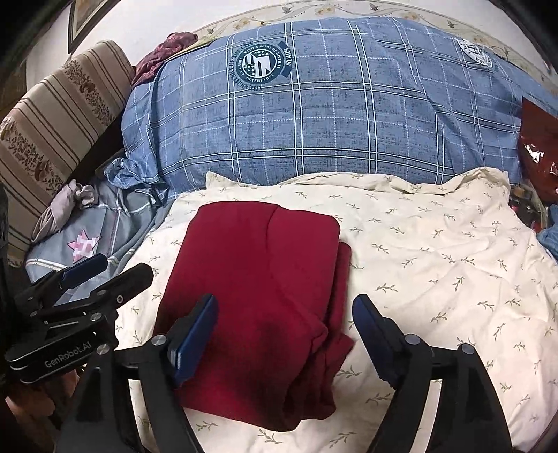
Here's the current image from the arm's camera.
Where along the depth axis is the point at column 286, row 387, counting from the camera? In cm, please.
The depth is 12.4 cm.
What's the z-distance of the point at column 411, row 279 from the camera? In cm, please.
21.8 cm, roughly.
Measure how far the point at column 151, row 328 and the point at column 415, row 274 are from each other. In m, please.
About 0.346 m apart.
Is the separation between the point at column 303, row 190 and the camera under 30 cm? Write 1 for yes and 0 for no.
0
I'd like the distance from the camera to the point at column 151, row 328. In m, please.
The depth is 0.233 m.
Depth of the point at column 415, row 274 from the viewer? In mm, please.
Its depth is about 221 mm.
